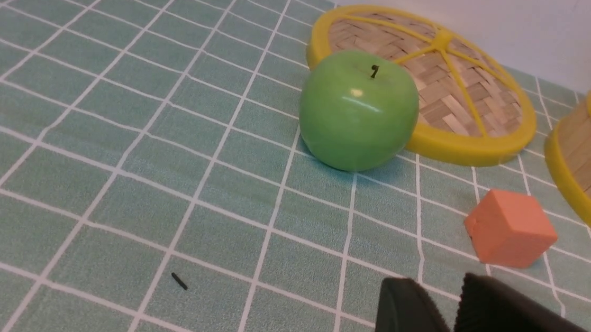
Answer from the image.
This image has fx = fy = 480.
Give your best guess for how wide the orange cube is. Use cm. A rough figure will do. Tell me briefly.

Just about 5 centimetres.

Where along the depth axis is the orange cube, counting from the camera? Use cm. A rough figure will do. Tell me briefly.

Maybe 29 centimetres.

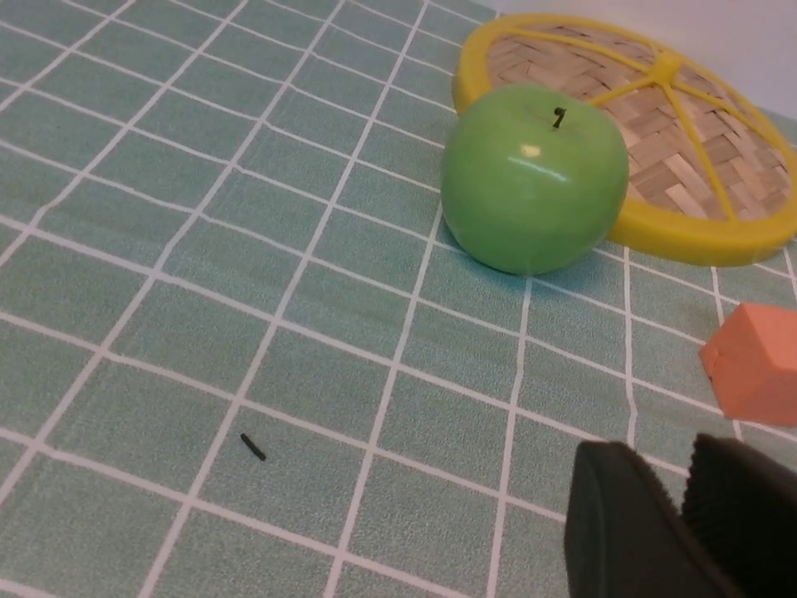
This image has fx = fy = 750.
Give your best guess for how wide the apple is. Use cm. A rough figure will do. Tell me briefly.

Just about 8 centimetres.

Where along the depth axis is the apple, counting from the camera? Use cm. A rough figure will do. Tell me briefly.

Maybe 29 centimetres.

